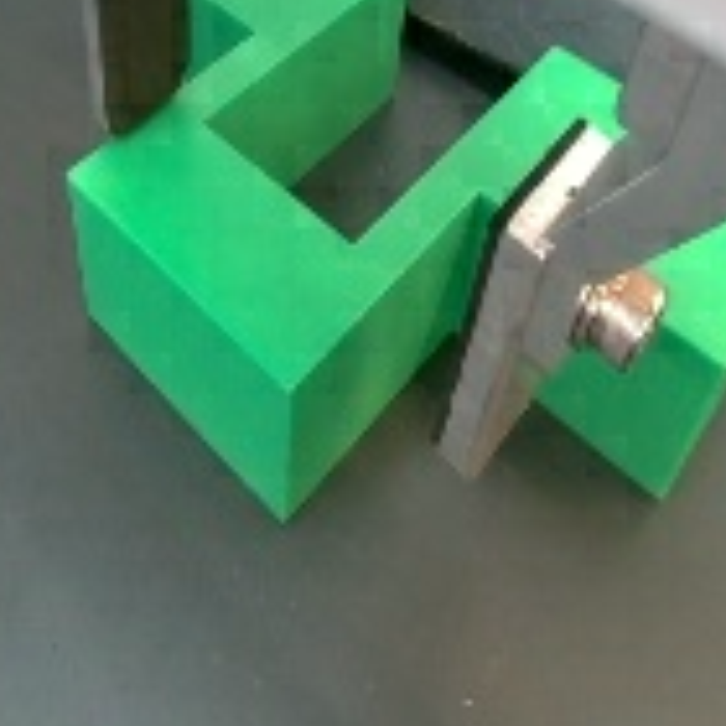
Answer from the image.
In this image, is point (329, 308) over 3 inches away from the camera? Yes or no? yes
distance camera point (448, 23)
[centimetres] Looks like 23.3 centimetres.
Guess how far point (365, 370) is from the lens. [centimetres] The depth is 15.5 centimetres.
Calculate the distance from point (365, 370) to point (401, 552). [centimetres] Around 2.7 centimetres, point to point.
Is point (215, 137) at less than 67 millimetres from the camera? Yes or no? no
